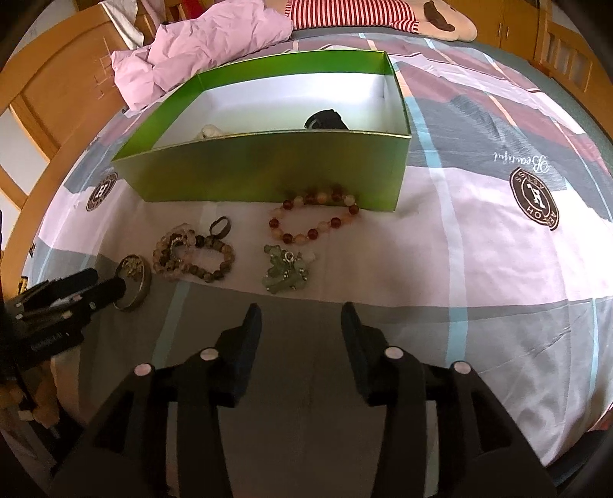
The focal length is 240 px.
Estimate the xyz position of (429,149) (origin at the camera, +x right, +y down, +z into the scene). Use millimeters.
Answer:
(130, -103, 202)

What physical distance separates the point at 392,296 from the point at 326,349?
0.06 m

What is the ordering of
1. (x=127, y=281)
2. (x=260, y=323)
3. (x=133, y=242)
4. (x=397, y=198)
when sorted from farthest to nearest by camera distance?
(x=133, y=242) > (x=127, y=281) > (x=397, y=198) > (x=260, y=323)

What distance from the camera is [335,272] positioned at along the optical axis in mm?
159

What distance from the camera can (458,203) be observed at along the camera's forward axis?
167 mm

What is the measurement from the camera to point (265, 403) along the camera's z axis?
0.407 feet

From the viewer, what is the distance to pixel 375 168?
5.49 inches

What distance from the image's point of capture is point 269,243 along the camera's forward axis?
0.18 metres

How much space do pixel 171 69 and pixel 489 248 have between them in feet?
2.35

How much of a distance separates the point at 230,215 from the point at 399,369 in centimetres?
17.7

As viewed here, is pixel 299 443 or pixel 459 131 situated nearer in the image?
pixel 299 443

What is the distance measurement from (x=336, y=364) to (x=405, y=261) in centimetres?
8.3

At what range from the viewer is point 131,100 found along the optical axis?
409 millimetres

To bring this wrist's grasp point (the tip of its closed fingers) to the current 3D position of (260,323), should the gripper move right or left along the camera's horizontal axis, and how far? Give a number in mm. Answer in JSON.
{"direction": "left", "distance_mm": 21}

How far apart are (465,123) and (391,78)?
132 mm

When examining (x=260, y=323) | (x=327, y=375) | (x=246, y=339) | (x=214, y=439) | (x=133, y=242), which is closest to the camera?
(x=214, y=439)

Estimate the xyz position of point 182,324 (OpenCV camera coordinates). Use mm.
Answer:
(-92, 58, 158)

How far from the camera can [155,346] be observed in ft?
0.50

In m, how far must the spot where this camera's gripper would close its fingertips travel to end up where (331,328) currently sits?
0.03

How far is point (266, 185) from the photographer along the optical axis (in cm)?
17.7

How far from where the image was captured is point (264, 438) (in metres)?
0.11

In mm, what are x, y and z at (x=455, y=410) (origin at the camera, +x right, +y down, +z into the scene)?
(47, 50, 49)

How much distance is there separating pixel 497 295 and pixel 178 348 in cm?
24.2

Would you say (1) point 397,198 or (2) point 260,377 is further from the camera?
(1) point 397,198

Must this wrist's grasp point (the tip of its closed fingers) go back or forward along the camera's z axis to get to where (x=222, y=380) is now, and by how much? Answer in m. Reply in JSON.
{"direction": "back", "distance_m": 0.065}

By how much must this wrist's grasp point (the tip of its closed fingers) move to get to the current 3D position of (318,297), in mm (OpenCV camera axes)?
(9, -5, 24)
